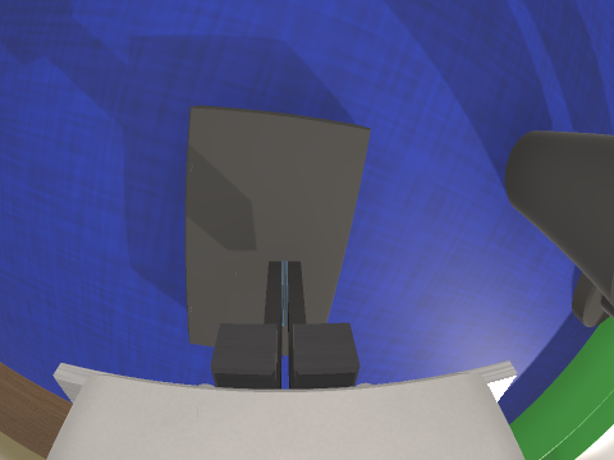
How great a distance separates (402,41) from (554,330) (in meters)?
0.272

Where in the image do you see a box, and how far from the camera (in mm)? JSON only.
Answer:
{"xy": [265, 211], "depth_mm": 123}

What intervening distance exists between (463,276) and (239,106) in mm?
159

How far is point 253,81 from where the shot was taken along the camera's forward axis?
123mm

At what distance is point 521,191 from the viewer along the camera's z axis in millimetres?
134

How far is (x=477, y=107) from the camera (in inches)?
5.25

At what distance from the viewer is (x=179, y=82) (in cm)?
12.0

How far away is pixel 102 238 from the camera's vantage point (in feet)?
0.481

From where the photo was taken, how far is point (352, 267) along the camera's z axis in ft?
0.537

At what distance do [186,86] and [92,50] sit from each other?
5.8 cm

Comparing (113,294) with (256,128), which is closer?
(256,128)

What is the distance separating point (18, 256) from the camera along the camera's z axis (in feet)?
0.480

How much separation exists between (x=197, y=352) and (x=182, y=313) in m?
0.033

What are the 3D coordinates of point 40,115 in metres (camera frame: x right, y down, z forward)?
(-0.146, -0.064, 0.115)

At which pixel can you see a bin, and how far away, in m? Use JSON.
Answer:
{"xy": [574, 390], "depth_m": 0.218}

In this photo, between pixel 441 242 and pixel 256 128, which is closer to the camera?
pixel 256 128

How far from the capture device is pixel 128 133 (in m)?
0.127

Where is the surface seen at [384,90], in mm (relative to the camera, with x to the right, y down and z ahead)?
(37, -64, 129)

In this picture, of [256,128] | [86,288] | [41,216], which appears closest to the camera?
[256,128]

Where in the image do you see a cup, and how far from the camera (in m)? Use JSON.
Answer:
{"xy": [596, 203], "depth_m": 0.079}
